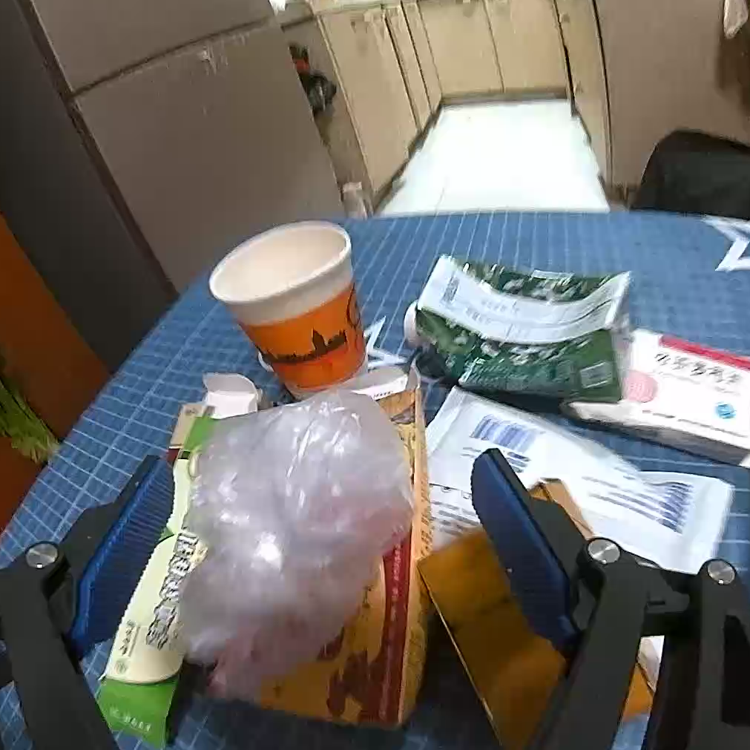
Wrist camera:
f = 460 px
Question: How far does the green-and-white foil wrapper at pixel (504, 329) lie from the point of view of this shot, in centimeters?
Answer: Its depth is about 22.2cm.

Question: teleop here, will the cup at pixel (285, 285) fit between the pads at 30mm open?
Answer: No.

